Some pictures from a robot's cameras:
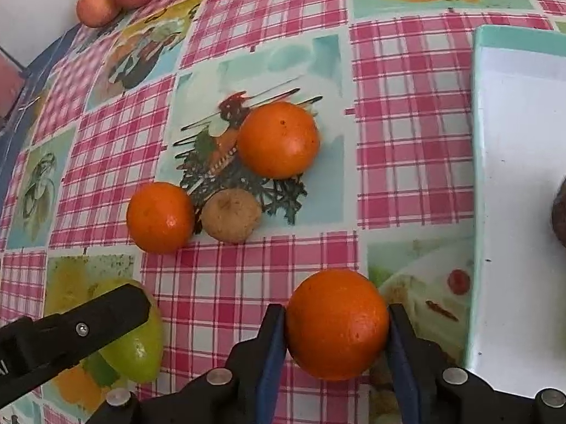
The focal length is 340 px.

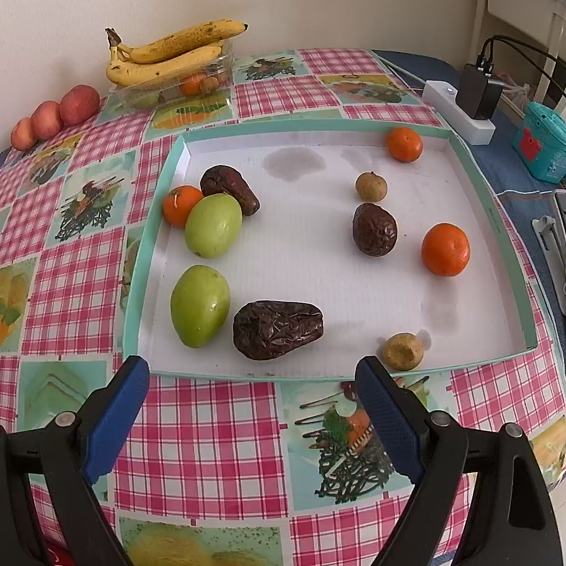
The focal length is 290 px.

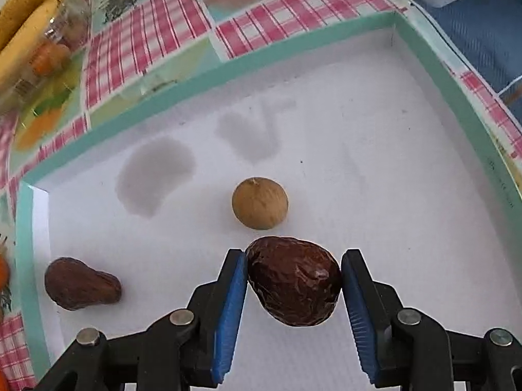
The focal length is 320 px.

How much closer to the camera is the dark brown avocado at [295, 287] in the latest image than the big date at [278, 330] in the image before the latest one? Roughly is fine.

56 mm

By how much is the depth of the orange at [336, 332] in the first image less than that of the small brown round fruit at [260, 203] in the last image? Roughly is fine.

51 mm

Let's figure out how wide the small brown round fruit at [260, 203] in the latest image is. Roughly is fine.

27 mm

